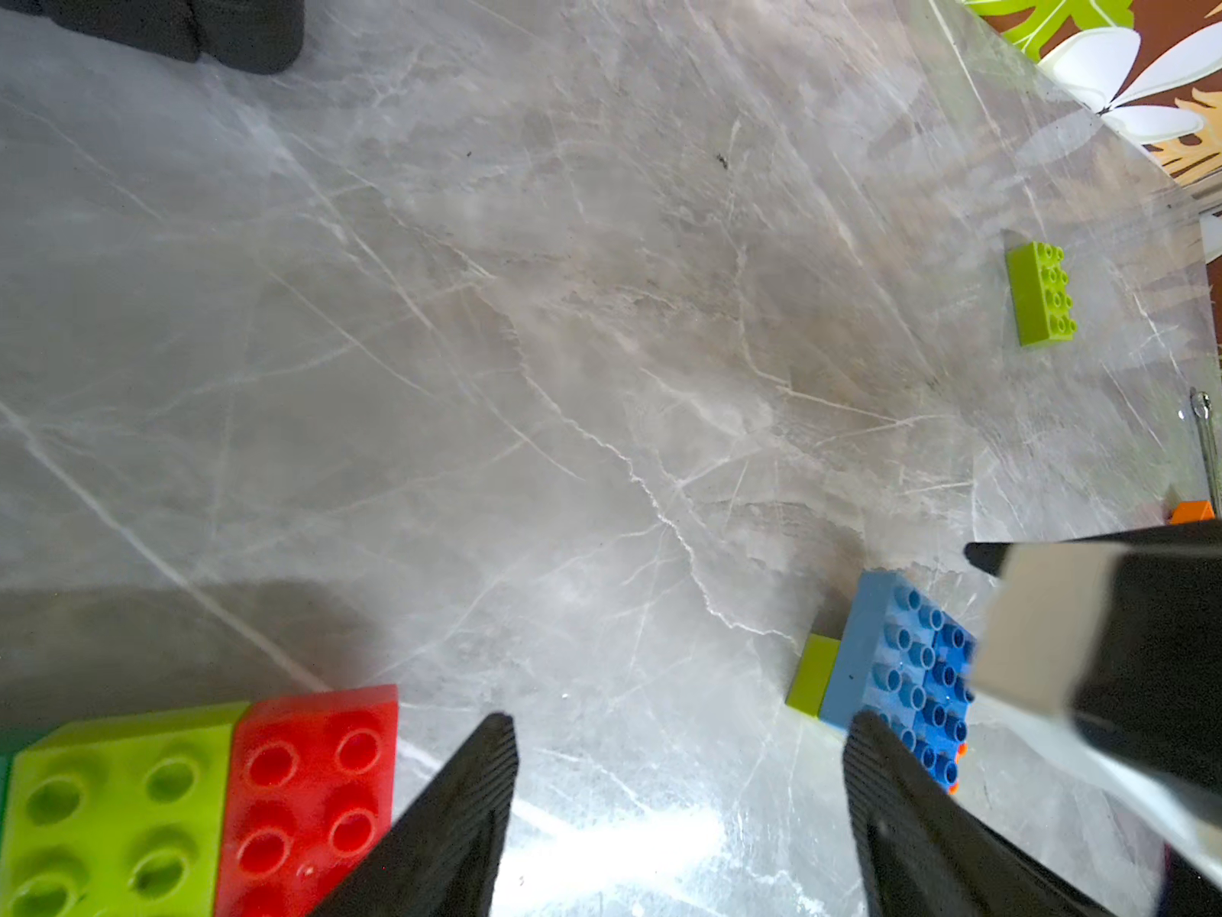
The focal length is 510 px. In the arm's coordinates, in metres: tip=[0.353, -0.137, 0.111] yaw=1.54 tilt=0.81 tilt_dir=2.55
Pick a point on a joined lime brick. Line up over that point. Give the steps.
Joined lime brick: at (1037, 278)
Where the gripper would land: (541, 656)
Gap right in the picture ~ 0.320 m
Gap up in the picture ~ 0.206 m
Picture right, in the arm's axes = (cos(yaw), sin(yaw)) = (cos(1.54), sin(1.54)) = (0.031, 1.000)
Picture up, in the arm's axes = (-sin(yaw), cos(yaw)) = (-1.000, 0.031)
Move = gap right * picture right + gap up * picture up = 0.320 * (0.031, 1.000) + 0.206 * (-1.000, 0.031) = (-0.196, 0.326) m
Target = tip + move = (0.353, -0.137) + (-0.196, 0.326) = (0.157, 0.189) m
Distance to move = sqrt((-0.196)**2 + 0.326**2) = 0.380 m
Already lined up (within 0.02 m)? 0.380 >= 0.02, so no
